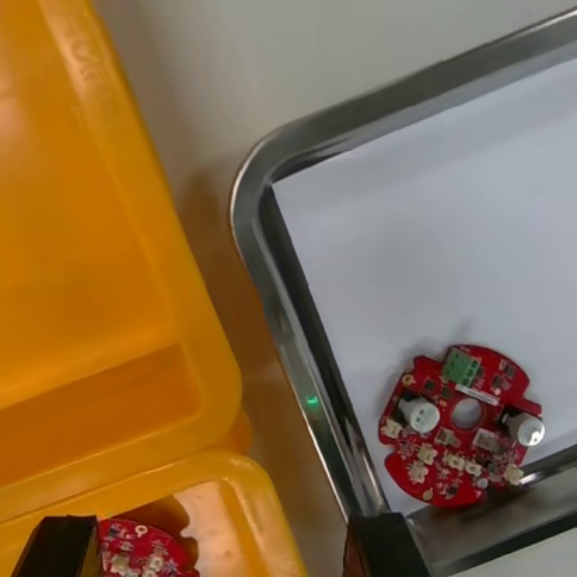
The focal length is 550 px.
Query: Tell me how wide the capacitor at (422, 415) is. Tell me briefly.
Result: 0.8 in or so.
